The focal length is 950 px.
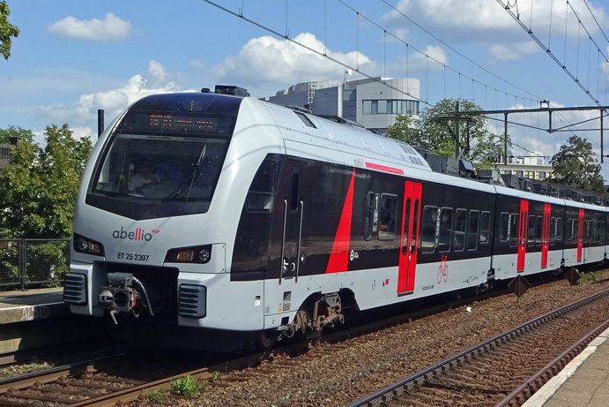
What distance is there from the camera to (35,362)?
12.8m

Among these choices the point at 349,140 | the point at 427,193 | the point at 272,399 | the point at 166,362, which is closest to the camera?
the point at 272,399

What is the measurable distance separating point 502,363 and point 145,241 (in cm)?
556

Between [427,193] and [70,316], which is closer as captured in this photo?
[70,316]

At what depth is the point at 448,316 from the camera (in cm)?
2007

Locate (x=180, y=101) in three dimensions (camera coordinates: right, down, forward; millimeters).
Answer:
(-1586, -1301, 12192)

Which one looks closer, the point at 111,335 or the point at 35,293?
the point at 111,335

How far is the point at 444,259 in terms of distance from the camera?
742 inches

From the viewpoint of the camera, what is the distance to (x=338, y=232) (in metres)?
13.7

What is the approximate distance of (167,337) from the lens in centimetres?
1196

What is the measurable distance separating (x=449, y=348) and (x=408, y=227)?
2.57 metres

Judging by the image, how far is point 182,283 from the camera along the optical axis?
10978 millimetres

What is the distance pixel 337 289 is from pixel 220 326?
10.3ft

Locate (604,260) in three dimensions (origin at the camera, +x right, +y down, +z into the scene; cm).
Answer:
(1321, 253, 4181)

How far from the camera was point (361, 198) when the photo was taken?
1460 cm

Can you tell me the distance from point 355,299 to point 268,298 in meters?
2.94

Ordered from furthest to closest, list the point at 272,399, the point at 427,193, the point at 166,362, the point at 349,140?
the point at 427,193 > the point at 349,140 > the point at 166,362 > the point at 272,399

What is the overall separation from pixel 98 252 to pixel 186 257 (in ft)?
4.42

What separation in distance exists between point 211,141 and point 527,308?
1285cm

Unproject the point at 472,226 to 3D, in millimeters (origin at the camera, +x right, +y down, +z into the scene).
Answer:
(3709, 509, 20935)

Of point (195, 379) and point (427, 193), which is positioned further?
point (427, 193)

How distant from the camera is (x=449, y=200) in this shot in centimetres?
1910

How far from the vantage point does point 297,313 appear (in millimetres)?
13244
